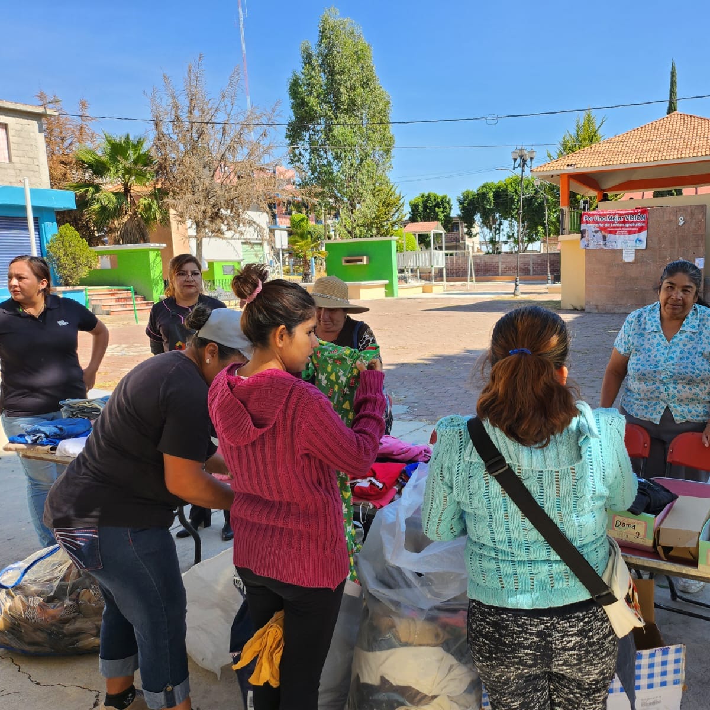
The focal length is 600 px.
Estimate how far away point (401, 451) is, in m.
3.07
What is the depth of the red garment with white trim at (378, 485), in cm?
278.9
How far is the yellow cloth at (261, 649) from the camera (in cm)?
186.1
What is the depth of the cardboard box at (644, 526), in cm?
214.6
